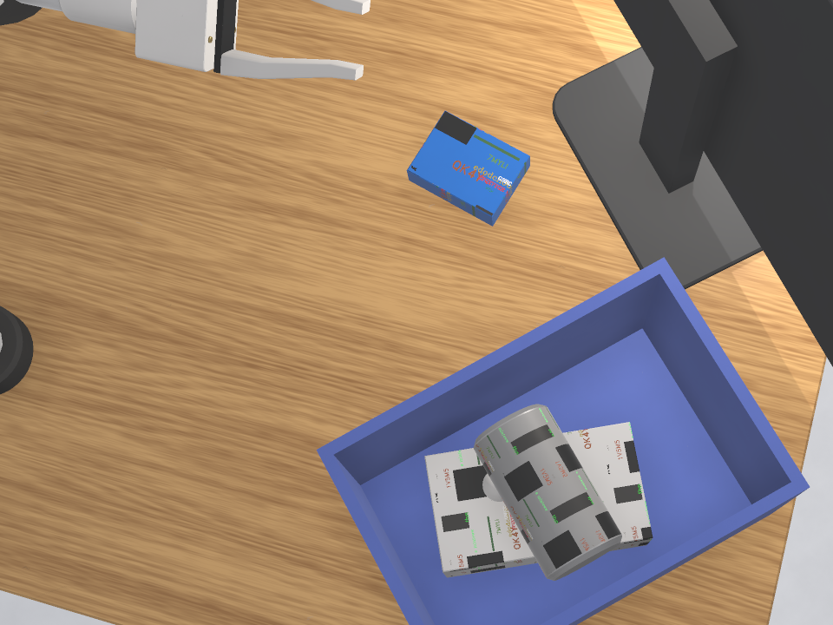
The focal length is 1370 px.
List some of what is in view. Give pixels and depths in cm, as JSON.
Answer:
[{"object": "monitor", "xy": [732, 112], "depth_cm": 104.1}, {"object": "box", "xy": [468, 167], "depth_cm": 122.3}]

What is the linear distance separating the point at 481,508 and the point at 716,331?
0.27 meters

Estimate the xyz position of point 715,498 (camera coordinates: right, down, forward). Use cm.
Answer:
(25.2, 15.7, 115.5)

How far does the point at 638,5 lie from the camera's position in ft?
3.74

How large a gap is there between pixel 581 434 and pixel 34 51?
0.64 metres

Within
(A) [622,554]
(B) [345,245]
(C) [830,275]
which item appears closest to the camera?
(C) [830,275]

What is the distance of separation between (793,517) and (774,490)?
877 millimetres

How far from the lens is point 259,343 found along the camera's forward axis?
122.5 cm

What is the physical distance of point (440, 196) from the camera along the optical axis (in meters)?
1.24

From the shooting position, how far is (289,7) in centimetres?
130.9

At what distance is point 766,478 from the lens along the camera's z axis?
3.460 feet

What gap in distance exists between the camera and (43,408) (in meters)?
1.23

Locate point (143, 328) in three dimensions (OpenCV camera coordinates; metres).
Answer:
(-0.246, 0.014, 1.237)

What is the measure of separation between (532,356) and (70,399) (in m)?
0.43

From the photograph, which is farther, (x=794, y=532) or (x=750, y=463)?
(x=794, y=532)

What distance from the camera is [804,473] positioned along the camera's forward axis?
6.213 ft

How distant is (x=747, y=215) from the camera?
3.693ft

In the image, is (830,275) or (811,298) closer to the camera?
(830,275)
